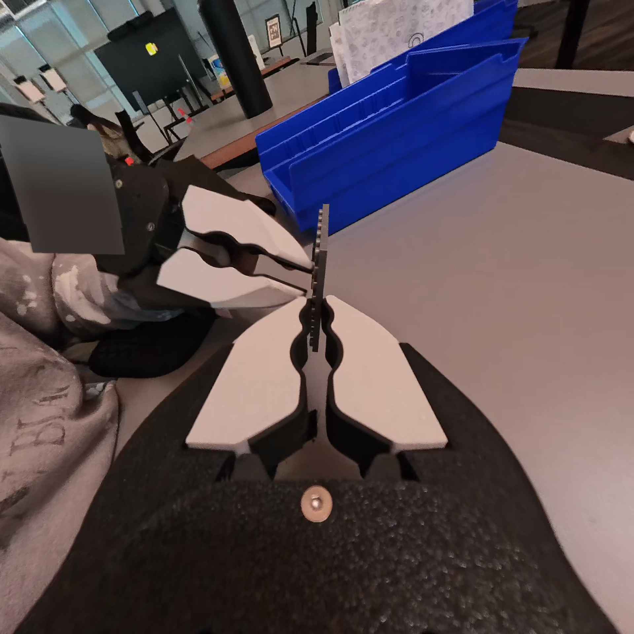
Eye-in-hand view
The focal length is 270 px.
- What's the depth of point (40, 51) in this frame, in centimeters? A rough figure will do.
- That's 426 centimeters.
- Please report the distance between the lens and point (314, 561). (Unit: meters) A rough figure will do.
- About 0.04 meters from the camera.
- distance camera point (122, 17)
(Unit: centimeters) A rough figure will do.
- 425 centimeters, roughly.
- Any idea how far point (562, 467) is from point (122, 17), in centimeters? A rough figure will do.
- Best guess: 715 centimeters.
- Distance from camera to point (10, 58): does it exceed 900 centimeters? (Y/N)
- N
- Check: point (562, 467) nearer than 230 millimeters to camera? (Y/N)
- Y
